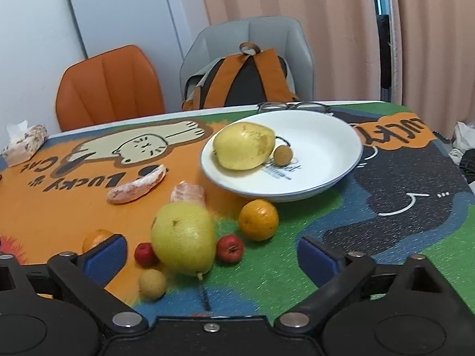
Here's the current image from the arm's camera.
[request] Which is nearer to the camera, would you say: the bench at x=394, y=229 or the yellow pear at x=243, y=145? Answer in a sentence.
[reply] It looks like the bench is nearer.
[request] With the gripper opened to 2 inches, will the yellow pear at x=243, y=145 fit between the fingers? Return a boolean.
[reply] False
[request] Using depth, how far is the yellow pear at x=243, y=145 from the white plate at x=317, y=161? Tell me briefly.
[reply] Best guess: 4.1 inches.
[request] Planning a pinch grasp: is the large yellow pomelo at x=184, y=244 narrower than the 5.7 inches finger gap? Return a boolean.
[reply] True
[request] Which is closest to the camera between the small tan round fruit at x=152, y=284 and the tissue box at x=23, y=142? Answer in a sentence.
[reply] It looks like the small tan round fruit is nearer.
